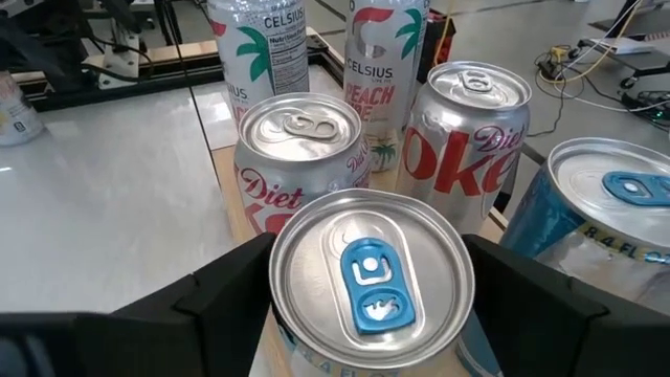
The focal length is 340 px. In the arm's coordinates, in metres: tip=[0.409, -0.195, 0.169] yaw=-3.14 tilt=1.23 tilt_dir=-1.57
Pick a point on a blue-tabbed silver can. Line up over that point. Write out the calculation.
Blue-tabbed silver can: pixel (365, 274)
Going straight down, the gripper lands at: (373, 247)
Error right in the image ≈ -0.004 m
Error up in the image ≈ -0.020 m
Image right, in the arm's axes = (cos(yaw), sin(yaw)) = (cos(-3.14), sin(-3.14)) = (-1.000, -0.002)
Image up, in the arm's axes = (-sin(yaw), cos(yaw)) = (0.002, -1.000)
Move = error right × image right + error up × image up = -0.004 × (-1.000, -0.002) + (-0.020) × (0.002, -1.000) = (0.004, 0.020) m
New position = tip + move = (0.409, -0.195) + (0.004, 0.020) = (0.413, -0.175) m
Distance to move = √(0.004² + 0.020²) = 0.02040 m
Lined up before the move (within 0.02 m)? 0.02040 ≥ 0.02, so no
